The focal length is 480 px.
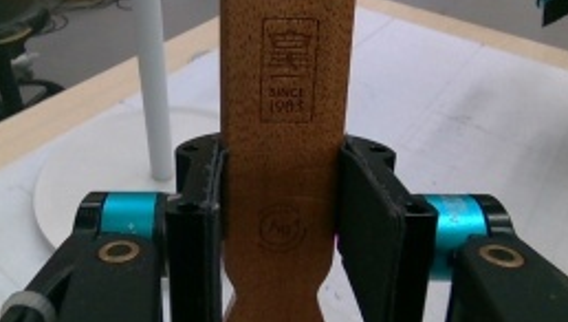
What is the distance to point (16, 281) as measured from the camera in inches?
12.46

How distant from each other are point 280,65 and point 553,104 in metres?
0.546

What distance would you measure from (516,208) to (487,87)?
0.654 feet

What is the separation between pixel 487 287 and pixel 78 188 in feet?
1.200

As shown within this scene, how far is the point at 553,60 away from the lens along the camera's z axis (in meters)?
0.671

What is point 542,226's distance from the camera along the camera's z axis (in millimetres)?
407

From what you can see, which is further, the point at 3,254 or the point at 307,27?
the point at 3,254

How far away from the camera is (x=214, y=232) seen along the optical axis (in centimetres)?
7.4

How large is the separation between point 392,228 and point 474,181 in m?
0.395

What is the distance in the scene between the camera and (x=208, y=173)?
0.084 meters

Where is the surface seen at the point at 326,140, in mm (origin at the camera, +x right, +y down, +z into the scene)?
(8, -4, 98)

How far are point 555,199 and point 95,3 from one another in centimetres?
224.5

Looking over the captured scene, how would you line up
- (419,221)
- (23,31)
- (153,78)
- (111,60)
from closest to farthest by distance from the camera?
1. (419,221)
2. (153,78)
3. (23,31)
4. (111,60)

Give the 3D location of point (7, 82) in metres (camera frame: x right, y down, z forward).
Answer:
(-0.717, -0.203, 1.165)

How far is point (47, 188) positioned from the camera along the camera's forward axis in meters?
0.373

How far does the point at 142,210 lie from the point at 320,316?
4.6 centimetres

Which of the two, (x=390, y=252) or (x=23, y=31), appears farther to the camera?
(x=23, y=31)

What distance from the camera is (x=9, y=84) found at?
1.174 m

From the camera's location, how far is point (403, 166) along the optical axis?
0.449m

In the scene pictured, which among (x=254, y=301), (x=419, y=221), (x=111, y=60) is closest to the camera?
(x=419, y=221)

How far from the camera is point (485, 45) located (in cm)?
69.0

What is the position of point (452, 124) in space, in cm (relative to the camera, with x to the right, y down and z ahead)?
(17.0, -3.7, 50.7)
